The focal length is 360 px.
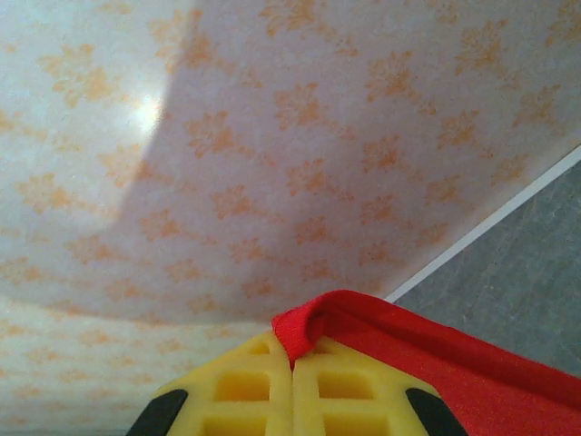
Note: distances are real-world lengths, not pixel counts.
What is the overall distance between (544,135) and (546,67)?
102 mm

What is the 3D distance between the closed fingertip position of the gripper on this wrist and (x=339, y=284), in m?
0.515

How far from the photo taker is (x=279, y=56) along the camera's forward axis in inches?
12.48

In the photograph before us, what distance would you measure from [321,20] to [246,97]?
0.095 metres

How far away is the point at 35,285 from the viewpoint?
0.461 m

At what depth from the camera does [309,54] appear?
32.0cm

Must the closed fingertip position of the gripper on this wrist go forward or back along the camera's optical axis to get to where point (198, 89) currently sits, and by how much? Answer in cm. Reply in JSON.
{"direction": "forward", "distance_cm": 23.0}

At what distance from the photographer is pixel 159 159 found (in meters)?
0.367

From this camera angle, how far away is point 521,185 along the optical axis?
1.617 feet

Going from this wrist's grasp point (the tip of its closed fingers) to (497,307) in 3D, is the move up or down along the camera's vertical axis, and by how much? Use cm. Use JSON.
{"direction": "down", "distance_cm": 9.0}

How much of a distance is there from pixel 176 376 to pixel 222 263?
370mm

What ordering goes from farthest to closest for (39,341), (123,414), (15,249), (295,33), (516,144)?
(123,414) → (39,341) → (516,144) → (15,249) → (295,33)

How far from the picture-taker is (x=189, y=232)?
0.448m

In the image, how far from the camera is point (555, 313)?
16.56 inches

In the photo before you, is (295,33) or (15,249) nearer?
(295,33)

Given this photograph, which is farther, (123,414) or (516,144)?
(123,414)

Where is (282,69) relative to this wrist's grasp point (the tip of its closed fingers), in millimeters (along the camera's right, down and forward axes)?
(-11, -169, 233)

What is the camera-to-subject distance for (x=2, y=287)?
0.450 m

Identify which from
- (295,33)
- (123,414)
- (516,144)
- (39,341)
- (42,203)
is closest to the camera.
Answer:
(295,33)

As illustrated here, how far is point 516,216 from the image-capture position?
19.32 inches

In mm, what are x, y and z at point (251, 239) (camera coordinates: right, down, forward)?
(-57, 33, 479)

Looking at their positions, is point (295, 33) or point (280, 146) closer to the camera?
point (295, 33)

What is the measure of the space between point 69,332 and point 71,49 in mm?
447

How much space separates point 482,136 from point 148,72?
0.378 metres

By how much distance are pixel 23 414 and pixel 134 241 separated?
572mm

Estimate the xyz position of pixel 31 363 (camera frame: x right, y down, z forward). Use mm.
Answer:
(-438, 247, 585)

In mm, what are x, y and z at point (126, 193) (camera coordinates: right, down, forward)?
(-184, -24, 388)
